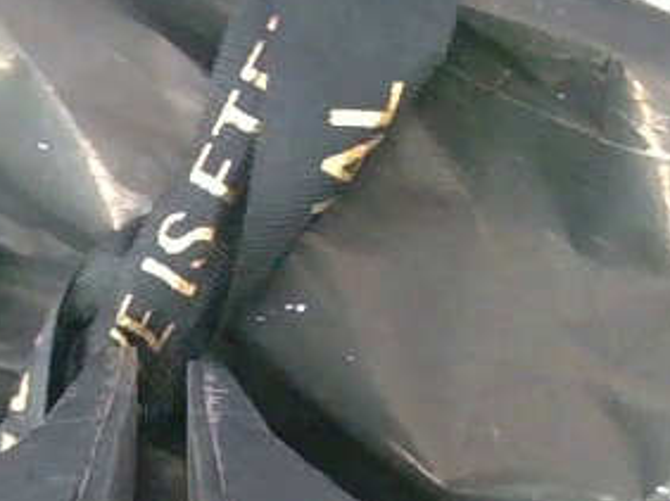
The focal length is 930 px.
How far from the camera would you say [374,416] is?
14.8 centimetres

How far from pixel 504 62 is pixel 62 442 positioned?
8.9 cm

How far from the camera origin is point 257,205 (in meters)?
0.13

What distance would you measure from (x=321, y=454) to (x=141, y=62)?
7.1cm

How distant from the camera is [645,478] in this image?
141mm

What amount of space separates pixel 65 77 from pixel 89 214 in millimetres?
23

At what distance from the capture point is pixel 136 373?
0.14 m

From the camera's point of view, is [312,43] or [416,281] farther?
[416,281]

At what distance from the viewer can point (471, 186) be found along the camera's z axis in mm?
153

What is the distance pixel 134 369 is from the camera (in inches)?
5.37

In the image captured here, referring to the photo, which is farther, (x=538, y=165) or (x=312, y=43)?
(x=538, y=165)

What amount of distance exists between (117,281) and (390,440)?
0.05 m

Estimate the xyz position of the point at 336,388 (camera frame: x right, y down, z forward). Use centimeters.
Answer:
(0.0, 2.2, 14.9)

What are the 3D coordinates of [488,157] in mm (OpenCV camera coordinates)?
(23, -14, 152)

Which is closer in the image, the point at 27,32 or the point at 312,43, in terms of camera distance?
the point at 312,43

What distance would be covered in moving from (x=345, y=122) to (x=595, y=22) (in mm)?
42

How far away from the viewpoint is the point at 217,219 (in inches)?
5.38

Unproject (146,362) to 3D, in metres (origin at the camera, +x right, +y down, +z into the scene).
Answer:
(-0.030, 0.018, 0.144)

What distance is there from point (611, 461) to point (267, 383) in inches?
2.05

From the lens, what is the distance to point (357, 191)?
0.15m

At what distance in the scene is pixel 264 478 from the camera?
93 millimetres
